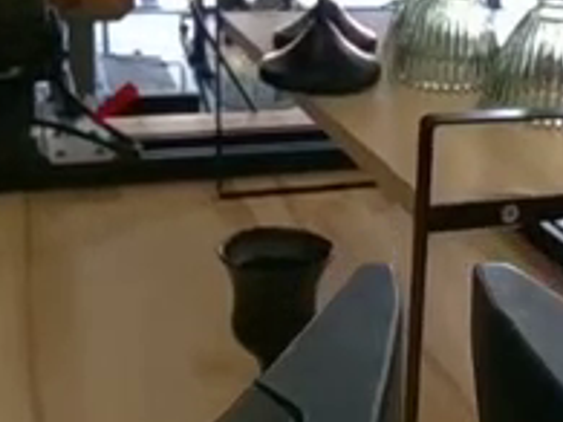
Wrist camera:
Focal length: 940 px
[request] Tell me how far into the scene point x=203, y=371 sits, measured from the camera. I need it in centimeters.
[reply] approximately 51.9 cm
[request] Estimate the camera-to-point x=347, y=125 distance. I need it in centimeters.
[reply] approximately 44.9 cm
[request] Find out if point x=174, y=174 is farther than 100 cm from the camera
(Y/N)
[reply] N
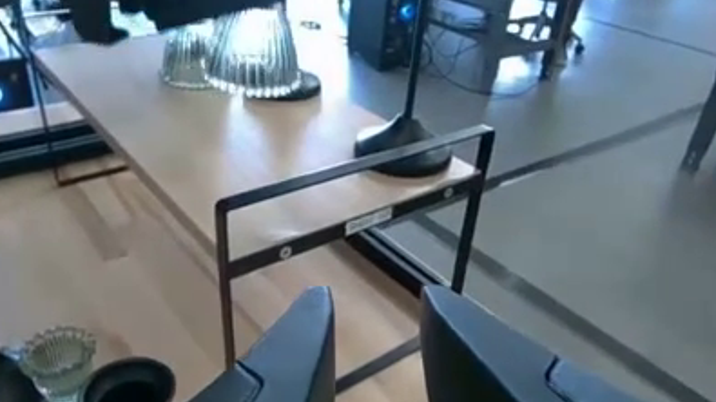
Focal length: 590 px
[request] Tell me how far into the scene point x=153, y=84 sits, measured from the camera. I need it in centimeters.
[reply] approximately 50.5 cm
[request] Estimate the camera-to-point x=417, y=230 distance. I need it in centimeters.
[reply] approximately 220.1 cm
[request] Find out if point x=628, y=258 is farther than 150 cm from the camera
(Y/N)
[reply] Y
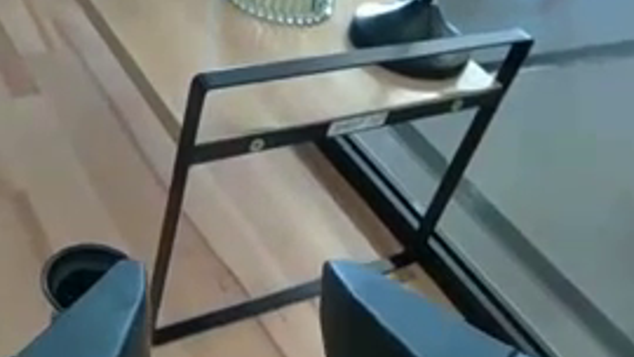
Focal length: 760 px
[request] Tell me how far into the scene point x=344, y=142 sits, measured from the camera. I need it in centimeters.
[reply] approximately 58.6 cm
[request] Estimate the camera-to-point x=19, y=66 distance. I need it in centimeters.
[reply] approximately 57.2 cm
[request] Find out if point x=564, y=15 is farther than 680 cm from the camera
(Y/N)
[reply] N
